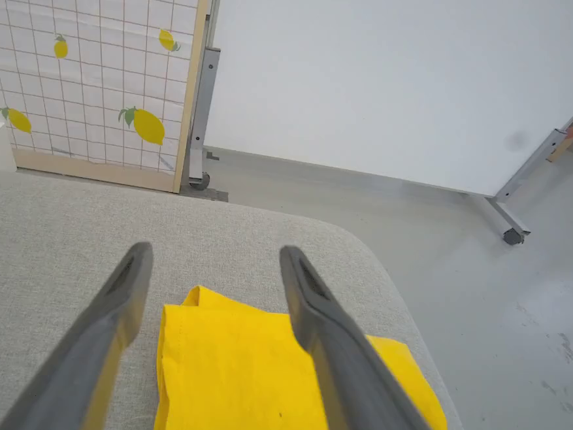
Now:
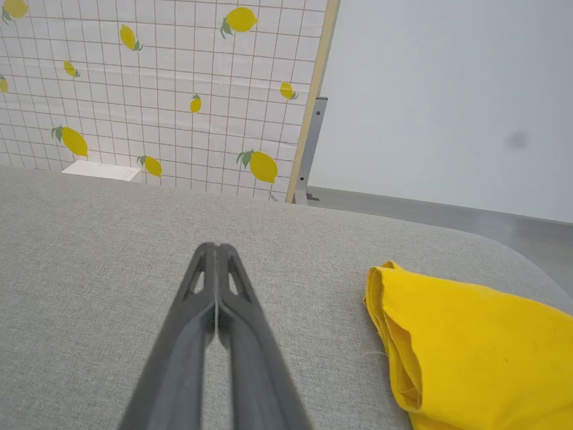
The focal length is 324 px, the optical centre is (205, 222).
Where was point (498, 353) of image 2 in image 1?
[274, 407]
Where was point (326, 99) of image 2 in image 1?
[218, 51]
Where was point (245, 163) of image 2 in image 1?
[128, 122]
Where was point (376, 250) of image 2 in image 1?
[205, 259]
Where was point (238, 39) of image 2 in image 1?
out of view
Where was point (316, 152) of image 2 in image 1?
[211, 109]
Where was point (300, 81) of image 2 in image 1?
[182, 30]
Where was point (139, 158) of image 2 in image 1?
[0, 110]
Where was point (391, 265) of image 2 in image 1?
[197, 293]
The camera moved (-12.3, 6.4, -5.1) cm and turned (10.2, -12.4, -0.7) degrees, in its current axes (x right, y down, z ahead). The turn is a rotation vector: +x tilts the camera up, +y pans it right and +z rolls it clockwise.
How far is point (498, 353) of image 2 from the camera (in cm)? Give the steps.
Same point in image 1: (274, 407)
Lens distortion: too large to triangulate
Depth ≈ 22.4 cm
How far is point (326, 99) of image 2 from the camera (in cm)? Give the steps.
Same point in image 1: (218, 51)
Lens distortion: small
Corrected for the turn = (218, 51) rotated by (-10.2, 12.4, 0.7) degrees = (288, 116)
Parallax in x = 288 − 326 = -38 px
Pixels from centre = 288 − 205 = 83 px
Depth = (focal length × move right − pixels from centre × move ahead) ÷ parallax = (324 × (-12.3) − 83 × (-5.1)) ÷ (-38) = (-3985.2 − (-423.3)) ÷ (-38) = -3561.9 ÷ (-38) = 93.7 cm
